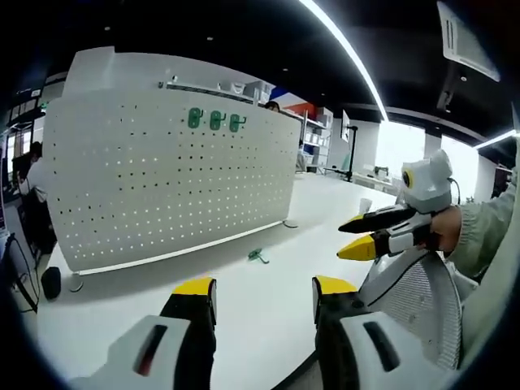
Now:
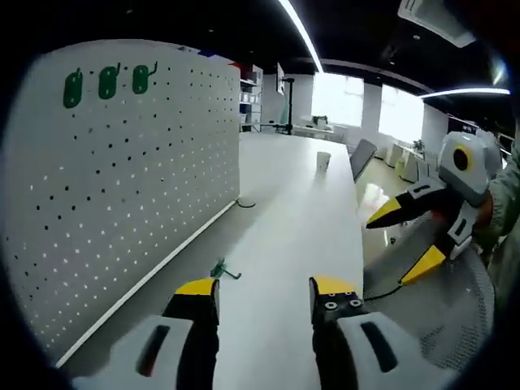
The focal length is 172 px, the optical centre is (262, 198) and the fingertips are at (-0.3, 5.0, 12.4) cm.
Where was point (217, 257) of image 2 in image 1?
[256, 249]
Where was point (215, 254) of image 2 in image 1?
[255, 248]
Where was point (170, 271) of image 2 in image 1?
[216, 249]
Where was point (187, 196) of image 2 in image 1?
[242, 205]
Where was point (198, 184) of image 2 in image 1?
[255, 200]
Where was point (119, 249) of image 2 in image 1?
[175, 223]
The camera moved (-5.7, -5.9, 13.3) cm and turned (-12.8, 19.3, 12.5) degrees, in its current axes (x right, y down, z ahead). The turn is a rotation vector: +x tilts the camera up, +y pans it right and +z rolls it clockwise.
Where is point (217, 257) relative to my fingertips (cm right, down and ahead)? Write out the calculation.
In image 1: (256, 249)
Lens distortion: small
Corrected for the turn = (256, 249) rotated by (12.8, -19.3, -12.5) degrees = (204, 217)
Disparity in y = 217 − 257 = -40 px
Pixels from centre = 217 − 198 = 19 px
Depth = (focal length × move down − pixels from centre × move ahead) ÷ disparity = (172 × (-5.9) − 19 × 13.3) ÷ (-40) = (-1014.8 − 252.7) ÷ (-40) = -1267.5 ÷ (-40) = 31.7 cm
Right of the camera ≈ -8.9 cm
Down from the camera ≈ 11.6 cm
Offset = (right, down, depth) − fingertips = (-8.9, 11.6, 31.7) − (-0.3, 5.0, 12.4) = (-8.6, 6.6, 19.3) cm
Would closing now pinch that exact spot? no
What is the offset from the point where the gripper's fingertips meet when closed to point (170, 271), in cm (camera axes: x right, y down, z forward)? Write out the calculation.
In image 1: (216, 249)
Lens distortion: too large to triangulate
Estimated depth ≈ 25.9 cm
Right of the camera ≈ -16.8 cm
Down from the camera ≈ 13.3 cm
Offset = (right, down, depth) − fingertips = (-16.8, 13.3, 25.9) − (-0.3, 5.0, 12.4) = (-16.5, 8.3, 13.5) cm
Would closing now pinch that exact spot? no
